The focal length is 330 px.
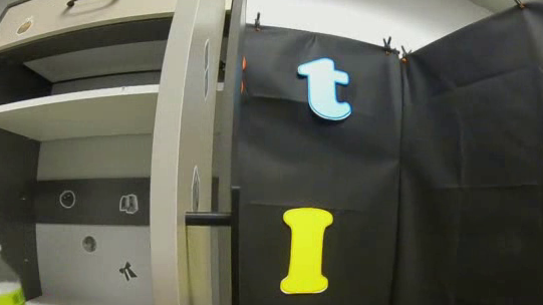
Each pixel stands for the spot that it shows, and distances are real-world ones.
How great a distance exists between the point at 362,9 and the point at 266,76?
761mm

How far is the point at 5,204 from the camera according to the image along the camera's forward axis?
50.8 centimetres

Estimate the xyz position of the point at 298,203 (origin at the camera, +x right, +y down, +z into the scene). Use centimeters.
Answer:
(8.7, 18.2, 101.1)

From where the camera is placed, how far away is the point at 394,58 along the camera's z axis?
4.103ft

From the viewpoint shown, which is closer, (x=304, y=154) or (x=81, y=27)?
(x=81, y=27)

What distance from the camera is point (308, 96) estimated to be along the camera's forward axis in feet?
3.64

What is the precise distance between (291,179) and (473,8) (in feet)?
6.46

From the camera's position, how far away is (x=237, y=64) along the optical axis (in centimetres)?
44.6

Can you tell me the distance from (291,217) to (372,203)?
0.974 ft

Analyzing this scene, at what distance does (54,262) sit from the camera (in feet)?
2.00

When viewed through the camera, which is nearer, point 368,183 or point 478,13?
point 368,183

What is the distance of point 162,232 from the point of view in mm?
158

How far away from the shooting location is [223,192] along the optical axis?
38.7 cm

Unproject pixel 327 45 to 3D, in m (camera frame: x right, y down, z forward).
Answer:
(0.211, -0.484, 1.196)

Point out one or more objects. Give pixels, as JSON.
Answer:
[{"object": "bottle", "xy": [2, 298]}]

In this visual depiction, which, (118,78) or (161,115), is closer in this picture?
(161,115)

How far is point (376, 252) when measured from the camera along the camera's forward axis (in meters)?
1.02

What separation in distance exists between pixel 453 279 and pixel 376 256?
299 mm
